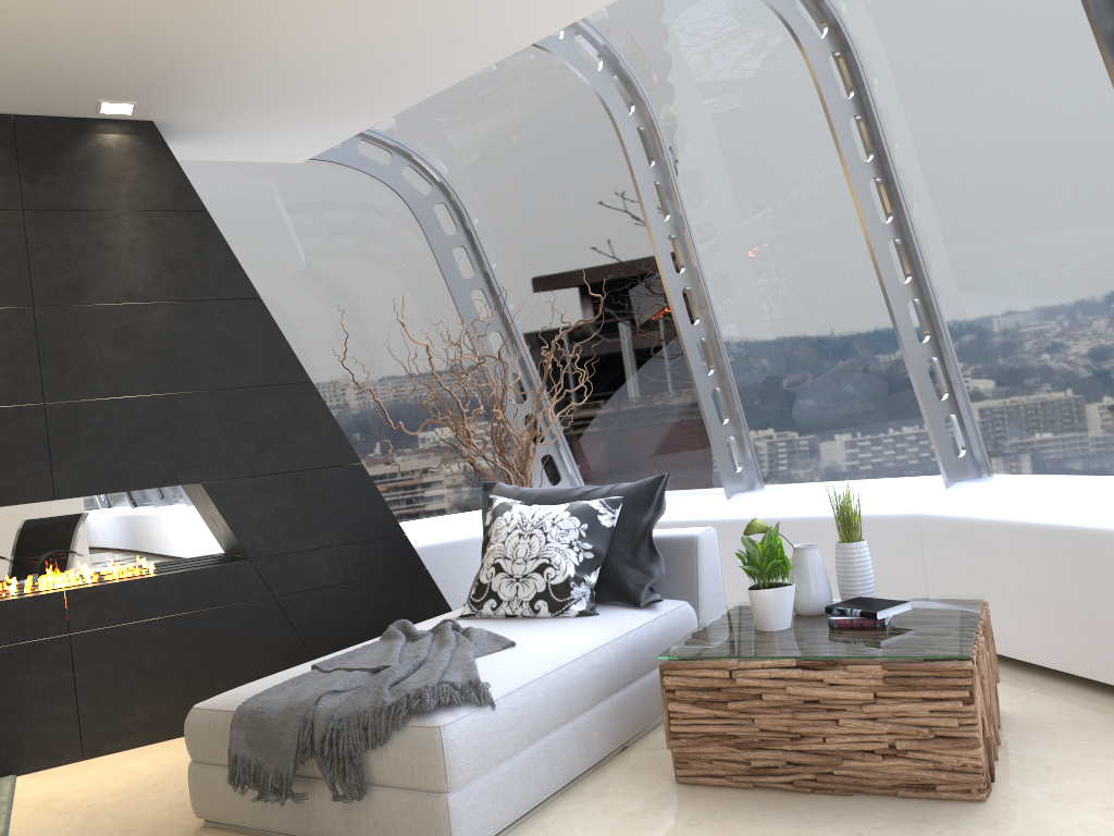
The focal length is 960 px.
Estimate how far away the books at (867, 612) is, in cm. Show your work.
Edges: (825, 609), (910, 609)
Physical size ≈ 29.3 cm
Size in pixels = 910 − 825 = 85 px
Distance from the camera = focal length × physical size / size in pixels = 960 × 29.3 / 85 = 330.9 cm
